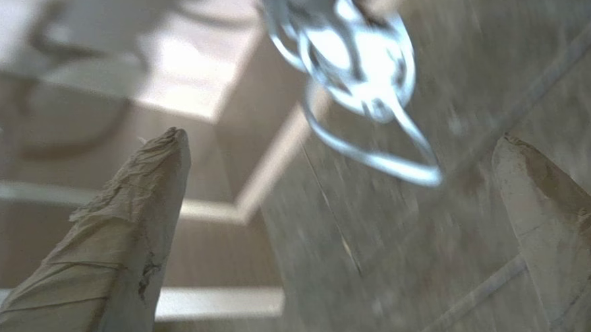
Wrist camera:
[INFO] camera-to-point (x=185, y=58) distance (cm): 41.8
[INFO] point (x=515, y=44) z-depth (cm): 32.0
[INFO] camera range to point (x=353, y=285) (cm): 42.7
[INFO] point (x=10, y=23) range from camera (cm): 35.2
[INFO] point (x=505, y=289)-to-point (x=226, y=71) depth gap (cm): 14.3
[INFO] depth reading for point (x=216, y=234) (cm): 39.2
